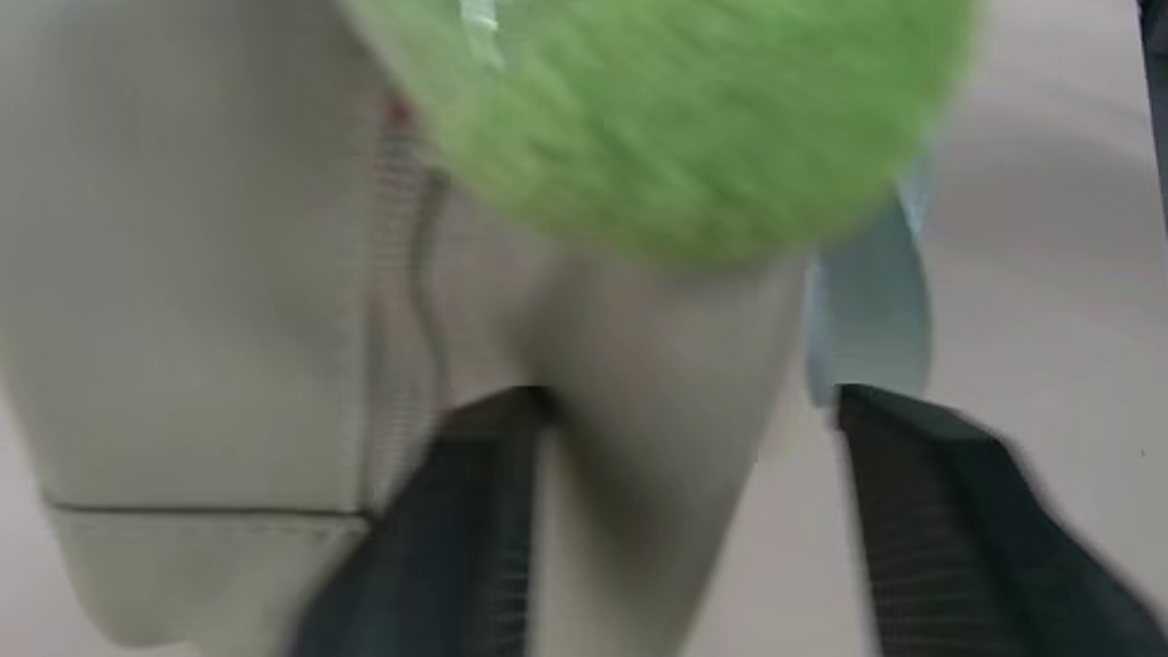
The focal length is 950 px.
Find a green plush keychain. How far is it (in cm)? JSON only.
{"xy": [696, 65], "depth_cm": 5.9}
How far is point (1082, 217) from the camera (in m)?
0.32
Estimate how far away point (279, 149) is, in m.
0.10
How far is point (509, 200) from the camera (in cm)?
7.0
